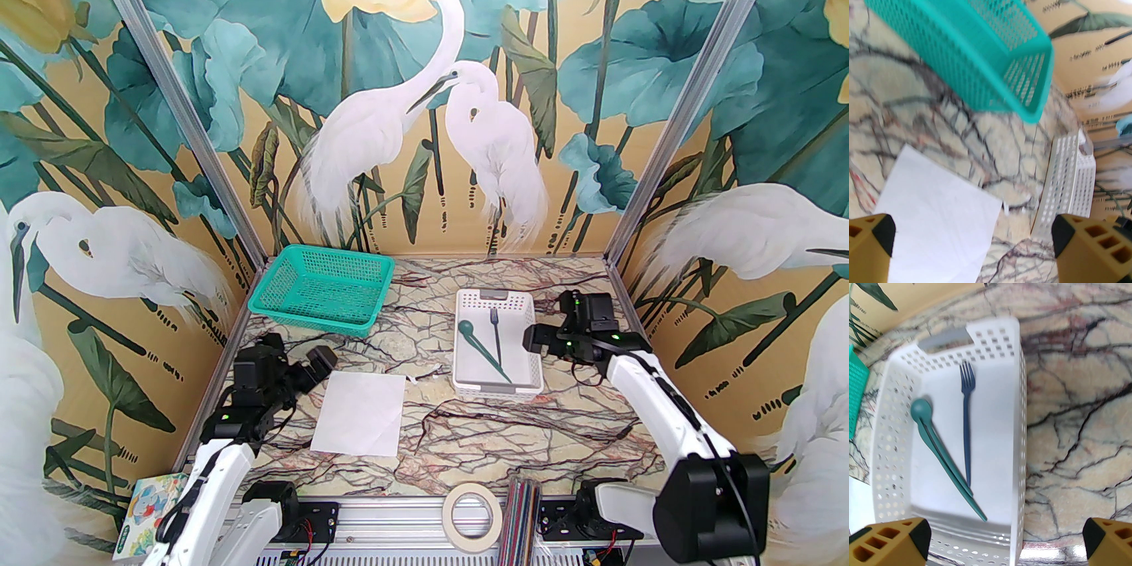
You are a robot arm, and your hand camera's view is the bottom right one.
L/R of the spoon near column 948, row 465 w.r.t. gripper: left
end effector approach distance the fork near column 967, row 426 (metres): 0.17
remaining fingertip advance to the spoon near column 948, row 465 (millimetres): 137
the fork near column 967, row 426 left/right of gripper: left
